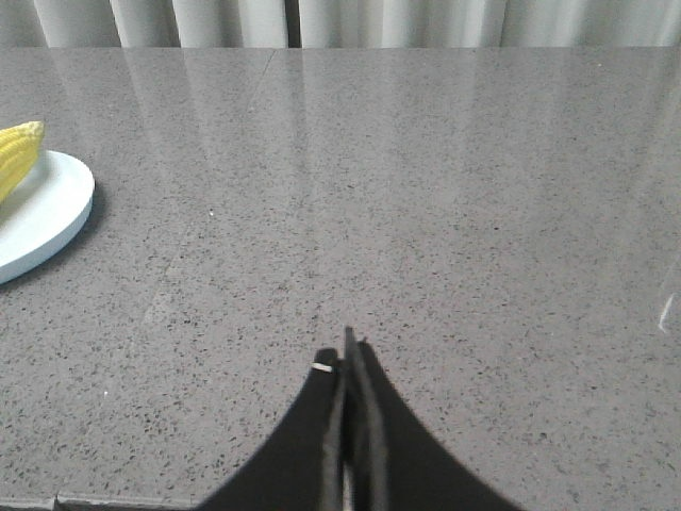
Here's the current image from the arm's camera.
How far is point 297,114 from where the picture was taken?
1: 314 mm 2: 561 mm 3: 1002 mm
2
Please determine how far apart point 54,449 and point 538,306 are.
1: 280 mm 2: 593 mm
1
Guess how far point 54,449 is from the lens.
1: 259 mm 2: 66 mm 3: 131 mm
1
How far do you reckon point 388,270 is from point 660,383?
1: 291 mm 2: 166 mm
2
Can you tell if point 538,306 is closer to the camera than point 94,50?
1: No 2: Yes
2
